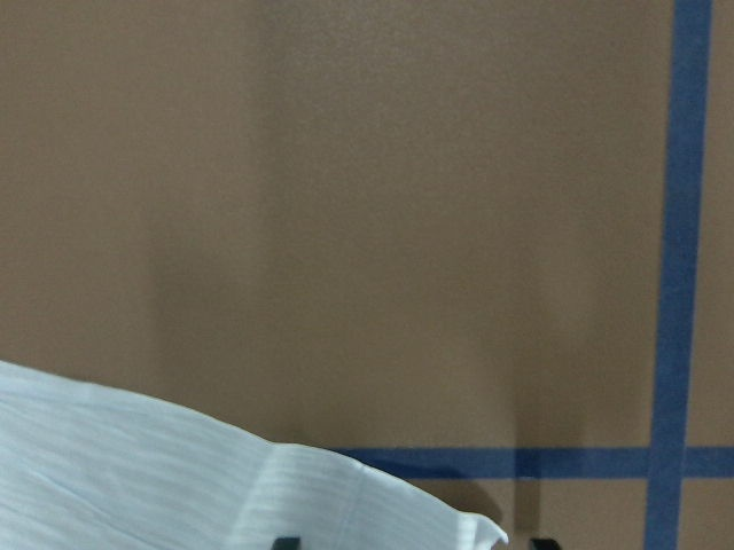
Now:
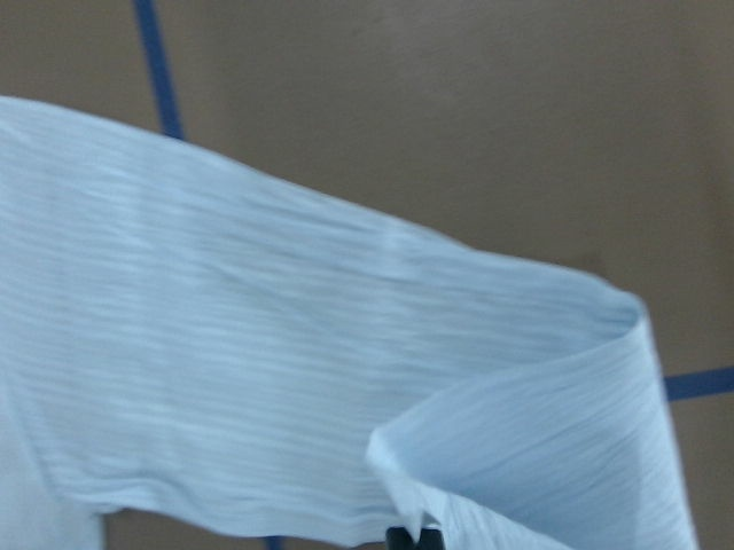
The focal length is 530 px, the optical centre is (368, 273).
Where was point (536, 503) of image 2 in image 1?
out of view
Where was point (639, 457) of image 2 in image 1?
out of view
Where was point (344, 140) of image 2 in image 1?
out of view
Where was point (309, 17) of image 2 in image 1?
out of view
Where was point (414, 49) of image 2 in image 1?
out of view
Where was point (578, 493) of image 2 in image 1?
out of view
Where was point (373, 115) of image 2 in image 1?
out of view
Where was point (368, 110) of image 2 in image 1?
out of view
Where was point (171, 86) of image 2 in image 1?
out of view
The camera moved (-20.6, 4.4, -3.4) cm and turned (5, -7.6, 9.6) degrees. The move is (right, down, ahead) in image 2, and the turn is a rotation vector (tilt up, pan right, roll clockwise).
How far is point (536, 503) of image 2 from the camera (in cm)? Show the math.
Match in image 1: out of view, so can't triangulate
Depth by eye ≈ 20.2 cm
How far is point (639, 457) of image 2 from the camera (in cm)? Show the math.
Match in image 1: out of view, so can't triangulate
Depth by eye ≈ 20.3 cm
